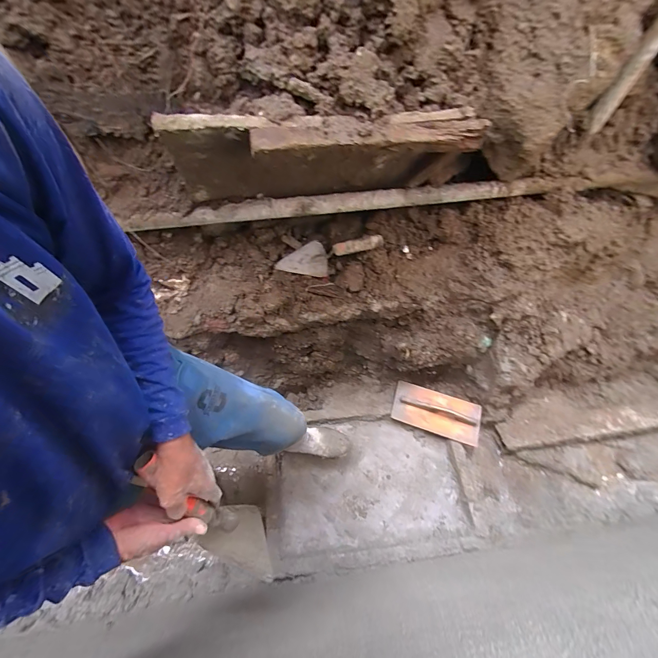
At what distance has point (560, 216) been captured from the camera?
941mm

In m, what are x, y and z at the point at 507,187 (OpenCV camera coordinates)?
(0.493, -0.392, 0.908)

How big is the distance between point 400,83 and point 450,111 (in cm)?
10.7

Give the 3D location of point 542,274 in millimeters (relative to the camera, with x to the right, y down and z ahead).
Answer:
(664, -171, 1023)

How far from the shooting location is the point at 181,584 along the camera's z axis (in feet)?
3.407

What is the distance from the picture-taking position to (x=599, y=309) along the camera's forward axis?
1.173m

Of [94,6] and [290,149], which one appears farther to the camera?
[94,6]

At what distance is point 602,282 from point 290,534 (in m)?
1.389

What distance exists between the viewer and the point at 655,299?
3.889 feet

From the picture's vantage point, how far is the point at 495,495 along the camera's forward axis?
3.980 ft

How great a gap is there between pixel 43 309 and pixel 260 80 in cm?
51.1

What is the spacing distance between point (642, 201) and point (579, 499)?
1.037m

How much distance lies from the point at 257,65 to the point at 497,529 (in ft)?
4.726

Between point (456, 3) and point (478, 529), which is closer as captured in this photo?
point (456, 3)

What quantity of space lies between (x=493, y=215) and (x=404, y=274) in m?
0.297

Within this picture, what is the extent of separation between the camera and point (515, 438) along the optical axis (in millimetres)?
1238

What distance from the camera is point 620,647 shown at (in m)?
0.347

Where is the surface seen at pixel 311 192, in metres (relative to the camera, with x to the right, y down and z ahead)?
(-0.047, -0.361, 0.865)

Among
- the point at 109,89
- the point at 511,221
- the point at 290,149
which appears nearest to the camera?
the point at 290,149

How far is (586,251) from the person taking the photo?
1.019m

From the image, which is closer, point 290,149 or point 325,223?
point 290,149

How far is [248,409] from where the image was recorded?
24.85 inches

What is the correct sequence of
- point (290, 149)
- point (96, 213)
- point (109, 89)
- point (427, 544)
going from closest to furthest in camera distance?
point (96, 213)
point (290, 149)
point (109, 89)
point (427, 544)
